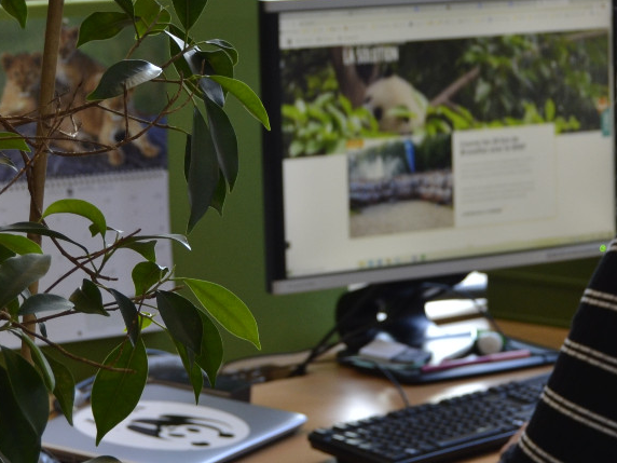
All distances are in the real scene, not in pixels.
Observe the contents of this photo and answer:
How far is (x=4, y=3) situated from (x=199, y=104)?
20 centimetres

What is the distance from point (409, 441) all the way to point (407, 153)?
450mm

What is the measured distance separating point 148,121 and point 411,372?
137 cm

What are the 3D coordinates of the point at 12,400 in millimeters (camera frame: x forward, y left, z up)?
(703, 133, -76)

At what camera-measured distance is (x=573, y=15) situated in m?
2.13

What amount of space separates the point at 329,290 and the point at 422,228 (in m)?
0.21

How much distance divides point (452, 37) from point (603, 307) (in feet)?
2.13

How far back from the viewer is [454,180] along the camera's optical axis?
2119 millimetres

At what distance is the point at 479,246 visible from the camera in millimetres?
2148

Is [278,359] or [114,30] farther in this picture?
[278,359]

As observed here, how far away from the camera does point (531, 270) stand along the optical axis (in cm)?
235

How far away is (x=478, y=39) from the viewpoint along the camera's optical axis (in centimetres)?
208

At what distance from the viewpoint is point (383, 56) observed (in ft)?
6.68

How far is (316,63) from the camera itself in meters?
2.00

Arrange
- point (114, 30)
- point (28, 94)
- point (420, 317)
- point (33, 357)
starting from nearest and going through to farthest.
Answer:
point (33, 357), point (114, 30), point (28, 94), point (420, 317)

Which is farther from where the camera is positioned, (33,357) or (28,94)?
(28,94)

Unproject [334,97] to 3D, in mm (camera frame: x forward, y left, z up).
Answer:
(2020, -35, 176)

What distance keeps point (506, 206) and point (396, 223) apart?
0.17 metres

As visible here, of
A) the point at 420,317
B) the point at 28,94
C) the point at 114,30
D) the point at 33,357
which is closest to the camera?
the point at 33,357

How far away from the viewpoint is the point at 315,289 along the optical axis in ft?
6.90

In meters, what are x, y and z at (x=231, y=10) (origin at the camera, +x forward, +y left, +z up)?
(2.03, 0.10, 0.29)

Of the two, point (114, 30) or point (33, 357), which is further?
point (114, 30)

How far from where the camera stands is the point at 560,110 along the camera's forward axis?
2149 mm
